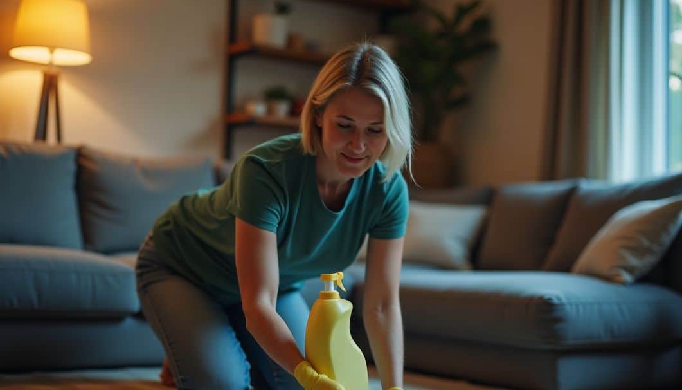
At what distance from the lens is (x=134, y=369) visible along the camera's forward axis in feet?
9.45

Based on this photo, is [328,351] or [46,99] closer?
[328,351]

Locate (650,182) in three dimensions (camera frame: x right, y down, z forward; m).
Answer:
(1.11, -0.05, 3.08)

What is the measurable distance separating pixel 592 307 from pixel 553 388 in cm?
26

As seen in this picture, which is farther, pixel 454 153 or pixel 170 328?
pixel 454 153

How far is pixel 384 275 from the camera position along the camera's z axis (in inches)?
77.5

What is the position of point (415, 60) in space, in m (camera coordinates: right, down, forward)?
(0.39, -0.69, 4.42)

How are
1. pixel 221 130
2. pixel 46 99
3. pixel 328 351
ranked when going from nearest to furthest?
pixel 328 351 < pixel 46 99 < pixel 221 130

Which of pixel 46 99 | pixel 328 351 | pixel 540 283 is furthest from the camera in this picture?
pixel 46 99

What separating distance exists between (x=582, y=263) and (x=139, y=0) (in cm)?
246

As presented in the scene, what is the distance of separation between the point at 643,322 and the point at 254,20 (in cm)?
248

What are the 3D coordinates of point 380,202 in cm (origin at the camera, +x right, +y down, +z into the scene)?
(9, 2, 197)

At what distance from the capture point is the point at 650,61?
3.79m

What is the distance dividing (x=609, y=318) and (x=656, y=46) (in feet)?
5.65

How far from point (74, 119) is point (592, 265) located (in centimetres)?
241

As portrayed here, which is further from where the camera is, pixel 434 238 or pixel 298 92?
pixel 298 92

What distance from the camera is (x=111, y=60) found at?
4047mm

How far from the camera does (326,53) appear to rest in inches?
178

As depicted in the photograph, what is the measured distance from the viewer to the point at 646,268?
9.15ft

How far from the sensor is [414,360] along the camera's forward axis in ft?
10.0

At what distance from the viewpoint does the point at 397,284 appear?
6.50ft

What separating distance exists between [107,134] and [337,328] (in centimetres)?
265

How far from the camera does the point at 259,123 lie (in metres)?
4.24
